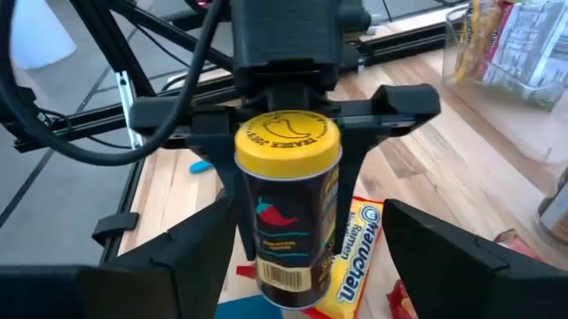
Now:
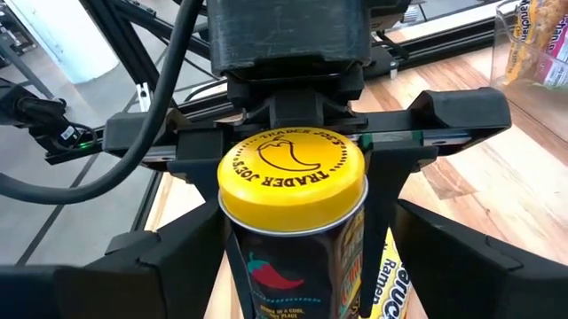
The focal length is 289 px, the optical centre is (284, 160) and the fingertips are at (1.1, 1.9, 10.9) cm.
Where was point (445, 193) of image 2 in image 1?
[403, 173]
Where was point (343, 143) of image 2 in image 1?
[324, 121]
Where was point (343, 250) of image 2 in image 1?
[324, 196]
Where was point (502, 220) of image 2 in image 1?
[446, 193]
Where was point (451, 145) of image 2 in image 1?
[402, 127]
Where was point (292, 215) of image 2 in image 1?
[291, 166]
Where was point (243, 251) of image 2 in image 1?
[253, 197]
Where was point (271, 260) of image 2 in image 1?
[274, 202]
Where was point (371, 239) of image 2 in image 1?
[342, 195]
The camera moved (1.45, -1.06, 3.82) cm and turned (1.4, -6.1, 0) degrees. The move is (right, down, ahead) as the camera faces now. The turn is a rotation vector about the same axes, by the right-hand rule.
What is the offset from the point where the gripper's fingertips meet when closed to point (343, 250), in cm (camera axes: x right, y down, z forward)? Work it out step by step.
Match in image 1: (324, 196)
Lens distortion: small
Corrected for the turn = (324, 196) rotated by (-1.4, 6.1, 0) degrees = (356, 204)
Shift in y = 204 − 250 = -46 px
Pixels from centre = 204 − 160 = 44 px
Depth = (focal length × move down − pixels from centre × move ahead) / shift = (289 × (-1.06) − 44 × 3.82) / (-46) = (-306.34 − 168.08) / (-46) = -474.42 / (-46) = 10.3 cm
Right of the camera = (x − centre x) × depth / focal length = (343 − 284) × 10.3 / 289 = 2.1 cm
Down from the camera = (y − centre y) × depth / focal length = (250 − 160) × 10.3 / 289 = 3.2 cm
Offset = (right, down, depth) − fingertips = (2.1, 3.2, 10.3) − (1.1, 1.9, 10.9) = (1.0, 1.3, -0.6) cm
Between the fingers? maybe
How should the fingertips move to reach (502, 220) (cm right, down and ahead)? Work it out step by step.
Match in image 1: (446, 193)
Lens distortion: small
Corrected for the turn = (446, 193) rotated by (-1.4, 6.1, 0) degrees = (490, 203)
Shift in y = 203 − 220 = -17 px
Pixels from centre = 203 − 160 = 43 px
Depth = (focal length × move down − pixels from centre × move ahead) / shift = (289 × (-1.06) − 43 × 3.82) / (-17) = (-306.34 − 164.26) / (-17) = -470.6 / (-17) = 27.7 cm
Right of the camera ≈ 21.3 cm
Down from the camera ≈ 5.8 cm
Offset = (right, down, depth) − fingertips = (21.3, 5.8, 27.7) − (1.1, 1.9, 10.9) = (20.2, 3.9, 16.8) cm
Between the fingers? no
